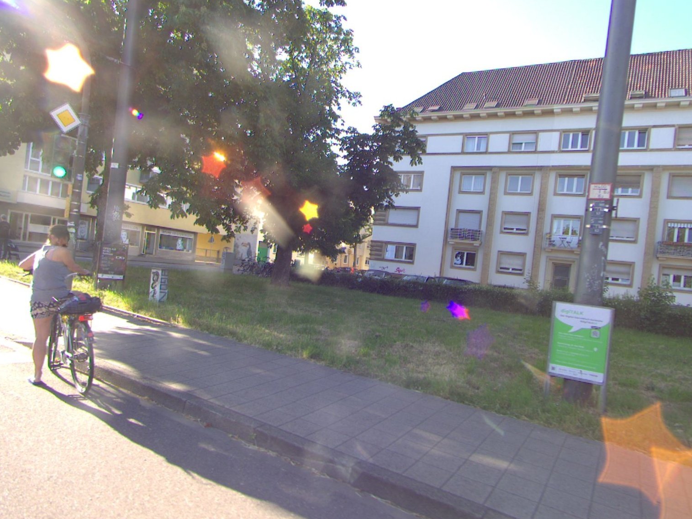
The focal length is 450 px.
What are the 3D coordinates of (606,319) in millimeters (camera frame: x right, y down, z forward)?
(3092, 686, 5225)

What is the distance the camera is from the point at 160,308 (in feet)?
30.5

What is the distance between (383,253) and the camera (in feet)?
135

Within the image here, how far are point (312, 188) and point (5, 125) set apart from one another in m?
9.83

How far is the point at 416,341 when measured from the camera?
8638 millimetres

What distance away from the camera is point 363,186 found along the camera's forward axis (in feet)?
57.4

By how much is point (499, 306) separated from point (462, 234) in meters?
17.8

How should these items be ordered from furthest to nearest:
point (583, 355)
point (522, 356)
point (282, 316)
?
point (282, 316), point (522, 356), point (583, 355)

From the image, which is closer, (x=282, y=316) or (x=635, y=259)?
(x=282, y=316)

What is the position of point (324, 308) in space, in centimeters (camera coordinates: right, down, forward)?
(-66, 145, 1387)

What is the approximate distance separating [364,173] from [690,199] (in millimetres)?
26740

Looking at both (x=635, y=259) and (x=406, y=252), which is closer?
(x=635, y=259)

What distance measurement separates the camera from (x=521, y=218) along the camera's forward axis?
3578 cm

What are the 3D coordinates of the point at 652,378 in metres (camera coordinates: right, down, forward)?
(5.40, 2.02, 7.67)

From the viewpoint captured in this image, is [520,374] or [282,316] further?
[282,316]

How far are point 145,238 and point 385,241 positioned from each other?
27.6 meters

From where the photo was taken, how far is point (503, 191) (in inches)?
1438

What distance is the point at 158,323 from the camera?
7837 millimetres

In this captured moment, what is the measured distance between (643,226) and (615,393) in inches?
1210

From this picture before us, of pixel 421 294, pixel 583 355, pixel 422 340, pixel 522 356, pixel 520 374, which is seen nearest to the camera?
pixel 583 355

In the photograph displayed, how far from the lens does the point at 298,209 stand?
18798 millimetres

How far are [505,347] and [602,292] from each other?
3.64 metres

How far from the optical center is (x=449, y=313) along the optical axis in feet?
56.1
